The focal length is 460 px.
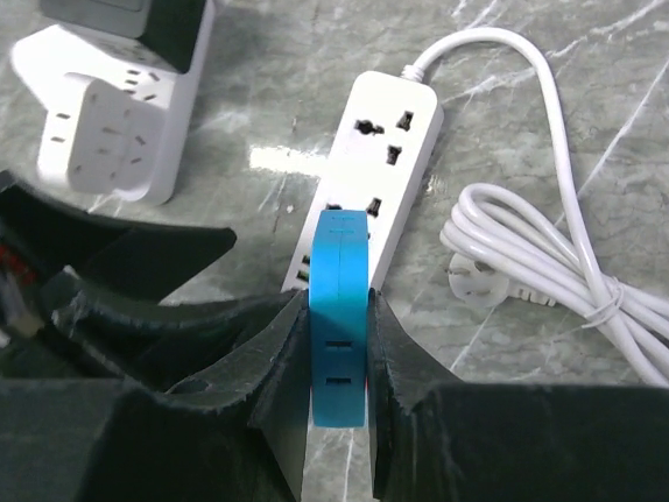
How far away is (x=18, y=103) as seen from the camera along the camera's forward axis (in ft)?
1.247

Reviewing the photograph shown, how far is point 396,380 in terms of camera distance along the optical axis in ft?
0.256

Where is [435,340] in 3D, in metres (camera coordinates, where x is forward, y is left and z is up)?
(0.269, -0.060, -0.053)

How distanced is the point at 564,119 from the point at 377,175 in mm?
108

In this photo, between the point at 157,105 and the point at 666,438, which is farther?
the point at 157,105

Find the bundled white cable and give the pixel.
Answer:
(557, 273)

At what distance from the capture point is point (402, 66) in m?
0.275

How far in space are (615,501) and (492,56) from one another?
0.272 metres

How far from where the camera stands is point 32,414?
0.112ft

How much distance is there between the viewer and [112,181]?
0.959ft

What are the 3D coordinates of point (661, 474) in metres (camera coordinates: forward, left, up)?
(0.030, -0.022, -0.015)

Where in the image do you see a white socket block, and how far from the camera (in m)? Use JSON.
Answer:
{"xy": [114, 143], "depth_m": 0.284}

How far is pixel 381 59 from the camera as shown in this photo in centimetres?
27.9

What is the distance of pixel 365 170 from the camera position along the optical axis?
0.252 meters

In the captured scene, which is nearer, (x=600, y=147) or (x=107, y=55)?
(x=600, y=147)

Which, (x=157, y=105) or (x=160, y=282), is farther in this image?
(x=157, y=105)

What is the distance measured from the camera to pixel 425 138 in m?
0.244

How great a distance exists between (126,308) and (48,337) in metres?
0.031

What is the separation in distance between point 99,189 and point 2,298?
130 millimetres
